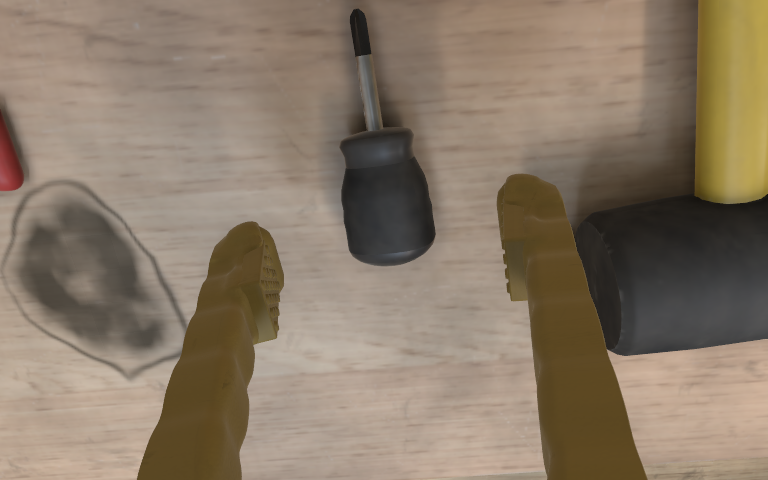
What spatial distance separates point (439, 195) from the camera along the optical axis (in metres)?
0.228

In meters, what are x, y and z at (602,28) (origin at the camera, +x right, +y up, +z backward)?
(0.081, 0.078, -0.202)

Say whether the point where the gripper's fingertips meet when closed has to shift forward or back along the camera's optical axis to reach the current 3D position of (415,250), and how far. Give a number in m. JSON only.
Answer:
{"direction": "forward", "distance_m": 0.029}

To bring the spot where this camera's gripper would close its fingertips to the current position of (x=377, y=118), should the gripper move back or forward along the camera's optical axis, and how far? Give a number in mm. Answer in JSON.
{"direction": "forward", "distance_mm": 28}

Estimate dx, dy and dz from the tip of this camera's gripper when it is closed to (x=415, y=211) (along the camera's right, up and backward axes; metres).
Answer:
(0.011, 0.009, -0.026)

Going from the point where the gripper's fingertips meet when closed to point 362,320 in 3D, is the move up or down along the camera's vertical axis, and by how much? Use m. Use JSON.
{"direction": "down", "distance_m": 0.038}

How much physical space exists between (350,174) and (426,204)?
0.100 feet

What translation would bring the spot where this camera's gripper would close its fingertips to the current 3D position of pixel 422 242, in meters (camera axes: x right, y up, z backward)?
(0.013, -0.002, -0.030)

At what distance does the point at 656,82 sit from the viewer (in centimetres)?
20.9

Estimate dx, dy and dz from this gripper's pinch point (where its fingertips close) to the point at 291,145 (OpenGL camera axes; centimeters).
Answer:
(-3.8, 3.7, -4.7)

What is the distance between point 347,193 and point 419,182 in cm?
2.7

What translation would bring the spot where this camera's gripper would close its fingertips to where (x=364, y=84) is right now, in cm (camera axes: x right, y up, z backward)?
(-0.8, 5.6, -2.5)

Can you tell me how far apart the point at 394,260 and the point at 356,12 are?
9.0 centimetres

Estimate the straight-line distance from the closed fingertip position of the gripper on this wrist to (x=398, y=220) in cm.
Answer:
2.6

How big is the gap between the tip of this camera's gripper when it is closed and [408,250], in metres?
0.030

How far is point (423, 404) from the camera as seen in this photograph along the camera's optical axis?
10.68 inches

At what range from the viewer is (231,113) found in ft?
0.709

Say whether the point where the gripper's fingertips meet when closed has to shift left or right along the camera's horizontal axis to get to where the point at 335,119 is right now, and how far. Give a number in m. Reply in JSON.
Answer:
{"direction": "left", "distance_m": 0.020}

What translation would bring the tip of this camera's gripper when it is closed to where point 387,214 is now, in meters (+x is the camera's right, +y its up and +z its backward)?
(0.000, 0.008, -0.025)

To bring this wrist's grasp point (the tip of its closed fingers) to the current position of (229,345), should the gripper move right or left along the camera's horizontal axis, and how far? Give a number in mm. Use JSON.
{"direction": "left", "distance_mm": 34}
